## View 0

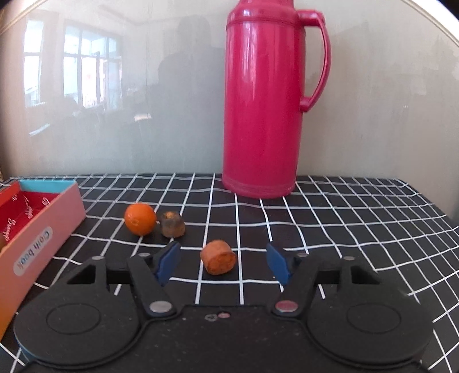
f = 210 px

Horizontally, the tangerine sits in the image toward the left.
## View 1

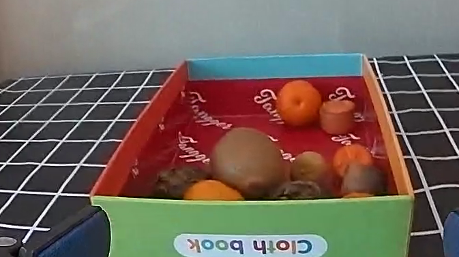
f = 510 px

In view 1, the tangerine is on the right.
